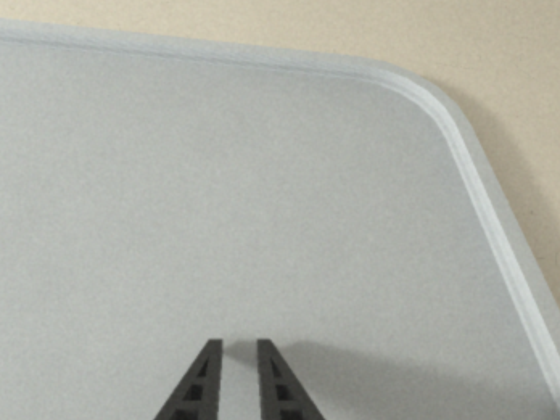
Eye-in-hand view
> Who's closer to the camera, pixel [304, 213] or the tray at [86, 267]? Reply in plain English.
The closer one is the tray at [86, 267].
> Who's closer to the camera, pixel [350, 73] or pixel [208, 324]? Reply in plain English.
The closer one is pixel [208, 324].
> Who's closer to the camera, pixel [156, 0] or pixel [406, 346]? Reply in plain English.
The closer one is pixel [406, 346].
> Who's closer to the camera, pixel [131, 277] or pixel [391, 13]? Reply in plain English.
The closer one is pixel [131, 277].
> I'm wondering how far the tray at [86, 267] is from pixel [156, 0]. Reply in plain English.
Approximately 0.176 metres.
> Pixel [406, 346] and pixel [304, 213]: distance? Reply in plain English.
Straight line: 0.058 metres.
